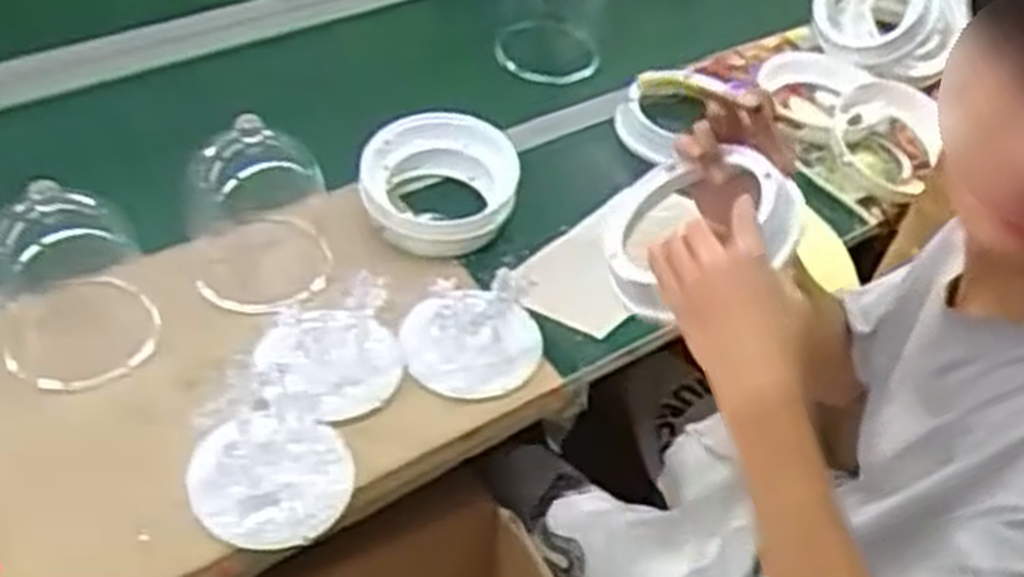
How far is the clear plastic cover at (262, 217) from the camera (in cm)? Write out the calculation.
Opposite edges: (251, 112), (251, 314)
Actual span ≈ 20.0 cm
Apparent span = 314 − 112 = 202 px
Focal length ≈ 1080 px
Depth = focal length × actual span / apparent span = 1080 × 20.0 / 202 = 106.9 cm
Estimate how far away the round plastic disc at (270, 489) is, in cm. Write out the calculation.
Opposite edges: (185, 479), (355, 479)
Actual span ≈ 14.1 cm
Apparent span = 355 − 185 = 170 px
Depth = focal length × actual span / apparent span = 1080 × 14.1 / 170 = 89.6 cm
